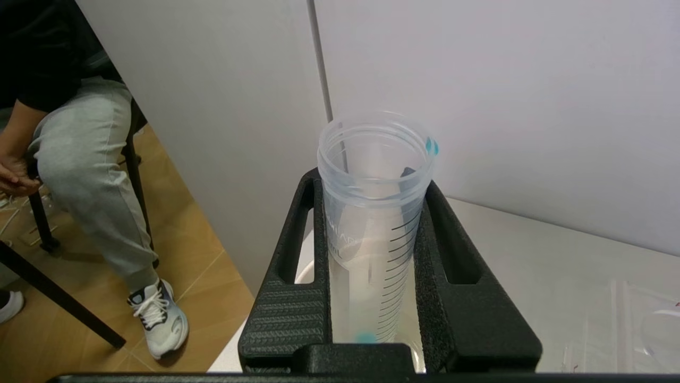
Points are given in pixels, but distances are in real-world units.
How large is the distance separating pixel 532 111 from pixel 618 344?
0.490ft

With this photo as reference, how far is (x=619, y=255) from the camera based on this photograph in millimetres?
237

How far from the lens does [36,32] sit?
31.74 inches

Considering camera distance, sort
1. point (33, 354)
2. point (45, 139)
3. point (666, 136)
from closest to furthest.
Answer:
point (666, 136), point (45, 139), point (33, 354)

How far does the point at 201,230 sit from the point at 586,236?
131.1 centimetres

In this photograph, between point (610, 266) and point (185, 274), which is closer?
point (610, 266)

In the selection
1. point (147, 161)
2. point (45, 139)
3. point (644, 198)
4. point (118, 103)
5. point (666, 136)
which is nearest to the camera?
point (666, 136)

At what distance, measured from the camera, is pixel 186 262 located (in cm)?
123.9

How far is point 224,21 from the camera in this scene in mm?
323

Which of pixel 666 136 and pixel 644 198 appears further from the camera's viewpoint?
pixel 644 198

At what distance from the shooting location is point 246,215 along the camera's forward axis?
64.4 centimetres

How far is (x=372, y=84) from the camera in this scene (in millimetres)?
275

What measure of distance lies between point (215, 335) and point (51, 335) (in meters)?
0.597

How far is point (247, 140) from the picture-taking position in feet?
1.486

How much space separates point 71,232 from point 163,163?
1.643 ft

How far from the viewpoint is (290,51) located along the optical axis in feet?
0.977

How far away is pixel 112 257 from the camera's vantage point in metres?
0.904

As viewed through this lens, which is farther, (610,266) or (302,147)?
(302,147)

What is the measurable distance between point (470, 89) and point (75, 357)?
1.355 metres

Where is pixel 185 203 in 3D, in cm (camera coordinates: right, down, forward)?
(-65.9, 6.3, 148.6)

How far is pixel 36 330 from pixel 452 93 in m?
1.527

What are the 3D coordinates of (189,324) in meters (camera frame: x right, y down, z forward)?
(-0.458, 0.420, 1.058)

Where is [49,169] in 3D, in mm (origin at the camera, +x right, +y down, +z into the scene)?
(-646, -44, 763)
